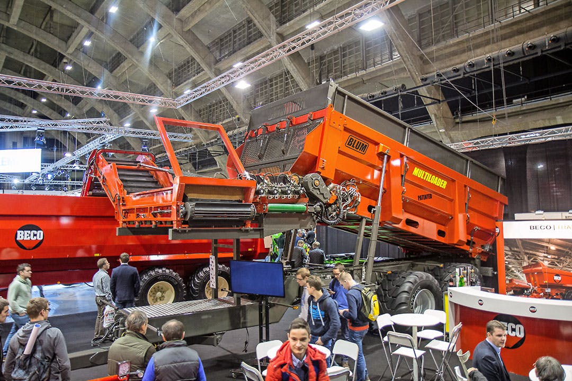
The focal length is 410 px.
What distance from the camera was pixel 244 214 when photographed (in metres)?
4.88

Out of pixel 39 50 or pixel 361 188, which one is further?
pixel 39 50

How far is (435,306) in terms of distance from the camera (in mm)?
7477

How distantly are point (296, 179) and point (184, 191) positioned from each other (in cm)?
154

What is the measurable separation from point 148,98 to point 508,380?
16212 millimetres

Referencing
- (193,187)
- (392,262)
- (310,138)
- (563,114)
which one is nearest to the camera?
(193,187)

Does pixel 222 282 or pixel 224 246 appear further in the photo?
pixel 222 282

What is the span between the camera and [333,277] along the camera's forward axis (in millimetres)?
5547

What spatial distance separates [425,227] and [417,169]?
44.3 inches

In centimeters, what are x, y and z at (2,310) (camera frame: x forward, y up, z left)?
(377, -109, 258)

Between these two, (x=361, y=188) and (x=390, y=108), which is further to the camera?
(x=390, y=108)

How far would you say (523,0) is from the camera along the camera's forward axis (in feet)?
34.5

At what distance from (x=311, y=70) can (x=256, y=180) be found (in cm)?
1186

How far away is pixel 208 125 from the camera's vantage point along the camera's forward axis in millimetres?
5609

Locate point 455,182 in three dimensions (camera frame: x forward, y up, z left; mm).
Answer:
(7676, 142, -3143)

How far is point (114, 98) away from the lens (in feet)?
57.3

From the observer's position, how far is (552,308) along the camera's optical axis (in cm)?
481

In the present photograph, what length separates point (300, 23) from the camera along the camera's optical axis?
14.1 m

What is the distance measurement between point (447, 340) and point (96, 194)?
7279 mm

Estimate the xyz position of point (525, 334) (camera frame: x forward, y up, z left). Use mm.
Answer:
(5035, -1747, -2911)

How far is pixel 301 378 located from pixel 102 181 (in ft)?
19.9

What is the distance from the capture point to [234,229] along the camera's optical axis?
5078 mm

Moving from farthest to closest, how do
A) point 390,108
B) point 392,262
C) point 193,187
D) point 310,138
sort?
point 390,108 > point 392,262 > point 310,138 > point 193,187
